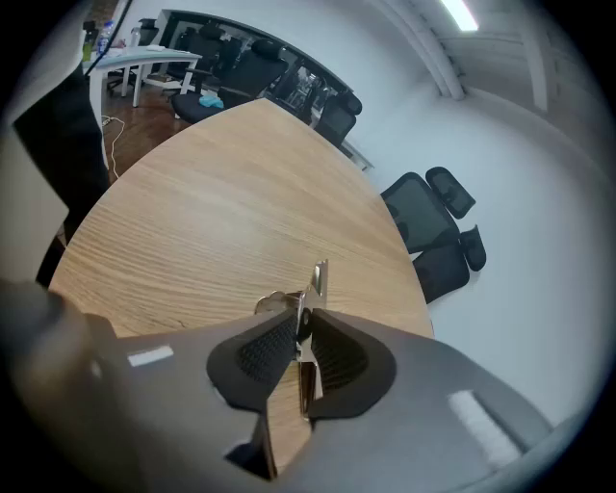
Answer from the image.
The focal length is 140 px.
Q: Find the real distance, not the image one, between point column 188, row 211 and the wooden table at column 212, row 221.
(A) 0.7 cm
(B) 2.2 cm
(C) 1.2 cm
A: (B) 2.2 cm
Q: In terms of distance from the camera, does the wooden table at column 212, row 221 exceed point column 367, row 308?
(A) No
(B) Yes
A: (A) No
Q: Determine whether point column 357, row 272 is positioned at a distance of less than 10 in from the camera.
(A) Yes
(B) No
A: (A) Yes
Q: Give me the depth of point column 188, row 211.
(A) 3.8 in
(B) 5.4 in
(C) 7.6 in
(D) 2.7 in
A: (A) 3.8 in
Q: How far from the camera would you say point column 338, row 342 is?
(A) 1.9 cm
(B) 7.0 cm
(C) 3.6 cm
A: (B) 7.0 cm
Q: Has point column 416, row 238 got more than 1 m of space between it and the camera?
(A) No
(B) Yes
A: (A) No
